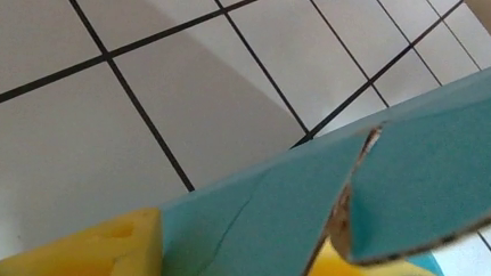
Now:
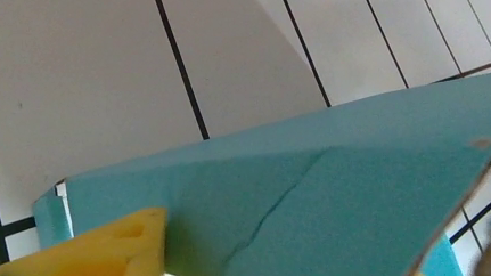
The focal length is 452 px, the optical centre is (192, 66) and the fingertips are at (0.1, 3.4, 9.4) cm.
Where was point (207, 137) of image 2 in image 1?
[193, 189]
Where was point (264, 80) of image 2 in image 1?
[239, 123]
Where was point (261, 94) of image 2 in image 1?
[239, 138]
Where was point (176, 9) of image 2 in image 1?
[139, 82]
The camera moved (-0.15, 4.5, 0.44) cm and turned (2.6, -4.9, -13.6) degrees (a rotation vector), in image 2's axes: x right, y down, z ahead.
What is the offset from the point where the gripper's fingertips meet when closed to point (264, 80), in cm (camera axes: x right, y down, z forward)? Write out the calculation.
In image 1: (239, 123)
Lens distortion: small
Corrected for the turn = (239, 123) rotated by (-2.6, 4.9, 13.6) degrees = (261, 159)
Shift in y = 159 - 80 = 79 px
Pixels from centre = 159 - 66 = 93 px
Depth = (focal length × move down - pixels from centre × move ahead) / shift = (452 × 4.5 - 93 × 0.44) / 79 = (2034 - 40.92) / 79 = 1993.08 / 79 = 25.2 cm
Right of the camera = (x - centre x) × depth / focal length = (264 - 192) × 25.2 / 452 = 4.0 cm
Down from the camera = (y - centre y) × depth / focal length = (80 - 66) × 25.2 / 452 = 0.8 cm
From the fingertips = (right, down, depth) - fingertips = (4.0, 0.8, 25.2) - (0.1, 3.4, 9.4) = (3.9, -2.6, 15.8) cm
Would closing now pinch that exact spot? no
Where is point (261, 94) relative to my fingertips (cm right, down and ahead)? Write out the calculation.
In image 1: (239, 138)
Lens distortion: small
Corrected for the turn = (239, 138) rotated by (-2.6, 4.9, 13.6) degrees = (258, 174)
Shift in y = 174 - 94 = 80 px
Pixels from centre = 174 - 66 = 108 px
Depth = (focal length × move down - pixels from centre × move ahead) / shift = (452 × 4.5 - 108 × 0.44) / 80 = (2034 - 47.52) / 80 = 1986.48 / 80 = 24.8 cm
Right of the camera = (x - centre x) × depth / focal length = (261 - 192) × 24.8 / 452 = 3.8 cm
Down from the camera = (y - centre y) × depth / focal length = (94 - 66) × 24.8 / 452 = 1.5 cm
From the fingertips = (right, down, depth) - fingertips = (3.8, 1.5, 24.8) - (0.1, 3.4, 9.4) = (3.7, -1.9, 15.4) cm
Would closing now pinch that exact spot? no
